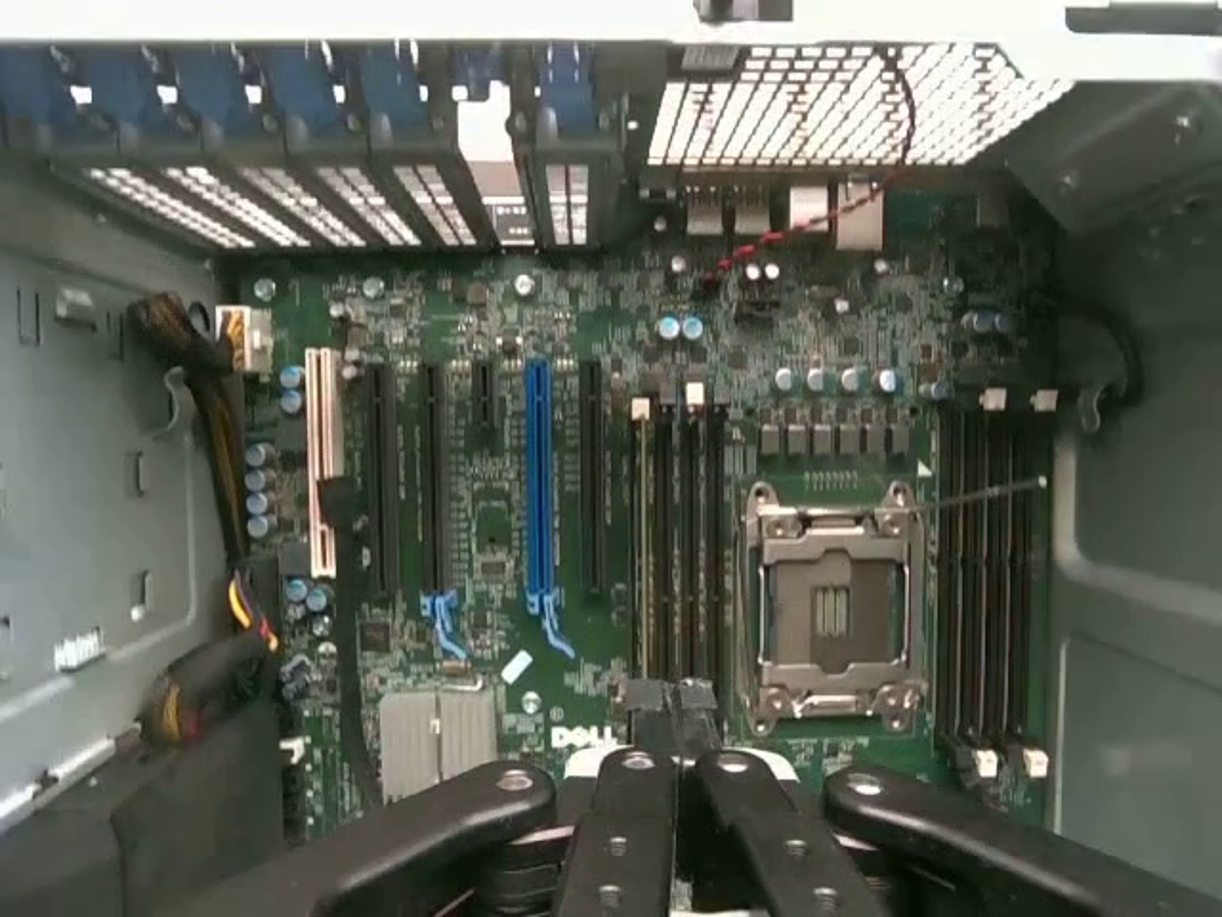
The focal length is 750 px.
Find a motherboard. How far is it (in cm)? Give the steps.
Pixel: (642, 459)
Edge pixels: (250, 521), (1046, 504)
Span in the image = √((1046 - 250)² + (521 - 504)²) = 796 px
Physical span ≈ 31.8 cm
Depth = focal length · physical span / span in the image = 750 · 31.8 / 796 = 30.0 cm
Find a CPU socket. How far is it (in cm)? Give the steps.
Pixel: (829, 574)
Edge pixels: (829, 508), (832, 714)
Span in the image = √((832 - 829)² + (714 - 508)²) = 206 px
Physical span ≈ 8.3 cm
Depth = focal length · physical span / span in the image = 750 · 8.3 / 206 = 30.2 cm
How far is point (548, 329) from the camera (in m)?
0.30
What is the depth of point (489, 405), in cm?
28.7
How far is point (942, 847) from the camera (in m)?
0.09
